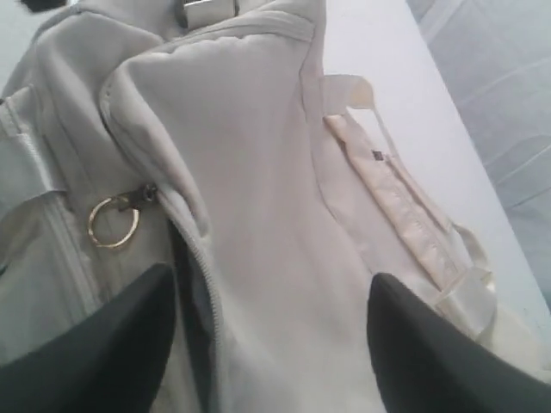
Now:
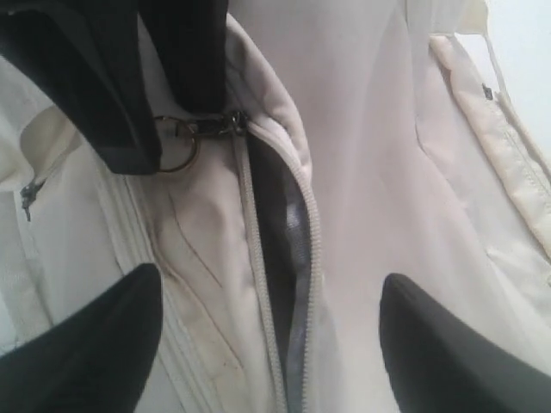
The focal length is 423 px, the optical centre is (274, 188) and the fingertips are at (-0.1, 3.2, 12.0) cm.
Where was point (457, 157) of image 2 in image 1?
[355, 210]
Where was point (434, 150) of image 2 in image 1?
[335, 206]
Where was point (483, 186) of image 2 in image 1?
[379, 231]
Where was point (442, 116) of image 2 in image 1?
[342, 178]
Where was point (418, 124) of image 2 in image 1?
[321, 187]
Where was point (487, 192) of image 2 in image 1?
[383, 235]
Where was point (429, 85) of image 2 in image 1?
[327, 155]
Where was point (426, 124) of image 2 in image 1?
[327, 186]
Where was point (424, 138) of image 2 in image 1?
[326, 198]
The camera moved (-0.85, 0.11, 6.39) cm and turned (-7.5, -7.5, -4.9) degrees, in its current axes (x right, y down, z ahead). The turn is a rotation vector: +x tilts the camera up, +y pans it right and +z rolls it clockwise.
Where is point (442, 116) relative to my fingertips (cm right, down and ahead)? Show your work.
Same point in image 1: (342, 178)
Lens distortion: small
Without the rotation = (342, 178) rotated by (7.5, 7.5, 4.9) degrees = (405, 129)
Parallax in x = 405 − 442 = -37 px
Pixels from centre = 405 − 274 = 131 px
Depth = (focal length × move right − pixels from centre × move ahead) / parallax = (423 × (-0.85) − 131 × 6.39) / (-37) = (-359.55 − 837.09) / (-37) = -1196.64 / (-37) = 32.3 cm
Right of the camera ≈ 12.7 cm
Down from the camera ≈ -5.4 cm
From the fingertips = (right, down, depth) − fingertips = (12.7, -5.4, 32.3) − (-0.1, 3.2, 12.0) = (12.8, -8.6, 20.3) cm
Would the fingertips close on that exact spot? no
